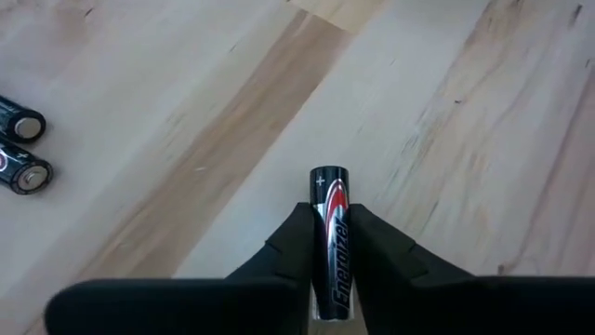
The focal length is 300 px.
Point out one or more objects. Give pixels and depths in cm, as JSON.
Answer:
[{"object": "pale wooden table", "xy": [446, 111], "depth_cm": 10.8}, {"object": "black cylindrical battery", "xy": [331, 219], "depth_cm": 9.0}]

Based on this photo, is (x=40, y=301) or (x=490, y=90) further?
(x=490, y=90)

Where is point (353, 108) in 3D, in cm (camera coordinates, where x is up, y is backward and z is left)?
(2.2, -10.8, -1.9)

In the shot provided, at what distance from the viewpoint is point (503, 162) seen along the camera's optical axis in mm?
104

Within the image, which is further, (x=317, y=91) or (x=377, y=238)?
(x=317, y=91)

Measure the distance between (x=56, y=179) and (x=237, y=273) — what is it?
80 millimetres

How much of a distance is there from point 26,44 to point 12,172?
0.175 feet

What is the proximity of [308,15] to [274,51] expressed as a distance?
21 mm

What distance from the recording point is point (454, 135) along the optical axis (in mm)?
106

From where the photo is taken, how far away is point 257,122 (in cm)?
10.6

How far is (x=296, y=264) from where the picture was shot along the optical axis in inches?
2.60

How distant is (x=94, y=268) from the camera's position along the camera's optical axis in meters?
0.09

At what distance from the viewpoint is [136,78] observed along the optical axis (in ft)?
0.36

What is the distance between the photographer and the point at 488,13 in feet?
0.39

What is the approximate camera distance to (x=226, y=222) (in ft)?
0.32

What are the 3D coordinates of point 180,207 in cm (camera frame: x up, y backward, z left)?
(-1.2, -9.8, 3.9)

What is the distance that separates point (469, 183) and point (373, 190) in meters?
0.03
